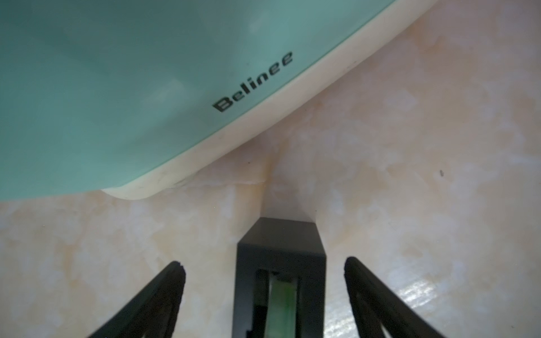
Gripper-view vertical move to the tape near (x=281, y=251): Up
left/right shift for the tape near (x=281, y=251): Right 0.8 cm
